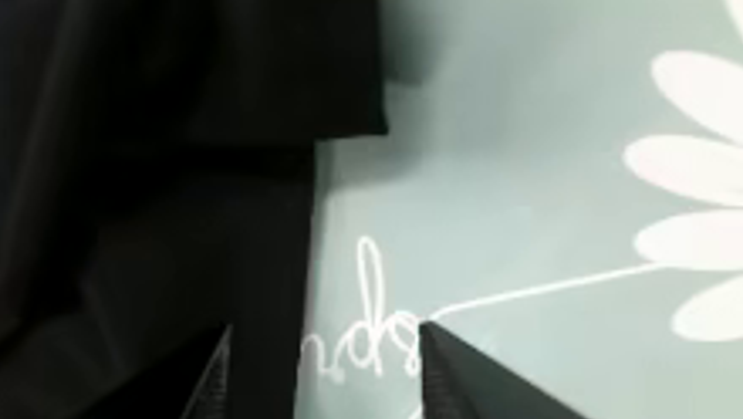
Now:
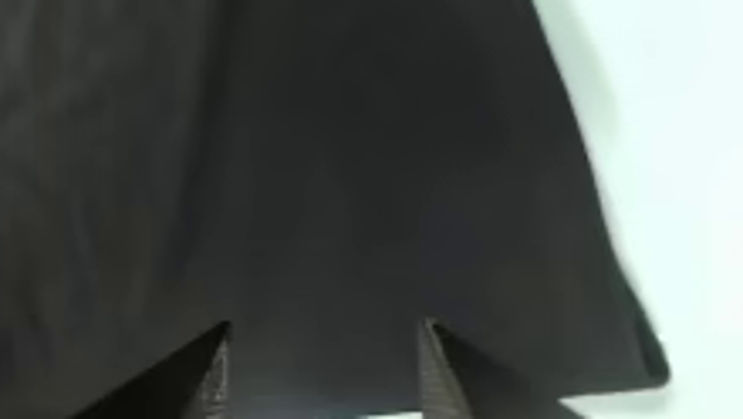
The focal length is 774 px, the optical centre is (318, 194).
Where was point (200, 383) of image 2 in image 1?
on the gripper
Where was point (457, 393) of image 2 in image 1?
on the gripper
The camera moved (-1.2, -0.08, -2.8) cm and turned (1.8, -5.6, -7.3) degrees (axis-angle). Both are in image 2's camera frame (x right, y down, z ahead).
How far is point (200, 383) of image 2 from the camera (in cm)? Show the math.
Same point in image 1: it moves with the camera, so can't triangulate
Estimated depth ≈ 15.8 cm
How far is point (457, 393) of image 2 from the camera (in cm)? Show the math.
Same point in image 1: it moves with the camera, so can't triangulate
Estimated depth ≈ 16.0 cm
